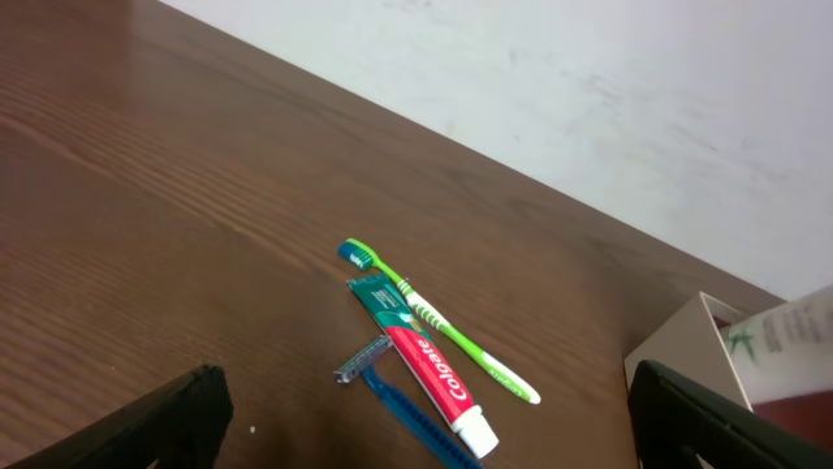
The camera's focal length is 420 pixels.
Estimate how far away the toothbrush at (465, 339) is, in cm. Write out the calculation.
Physical span ≈ 18.4 cm
Edges: (343, 242), (539, 399)
Span in pixels = √((539 - 343)² + (399 - 242)²) = 251 px
Distance = focal length × physical span / span in pixels = 420 × 18.4 / 251 = 30.8 cm
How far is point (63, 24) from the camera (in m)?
0.447
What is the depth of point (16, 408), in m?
0.186
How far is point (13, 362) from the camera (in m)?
0.199
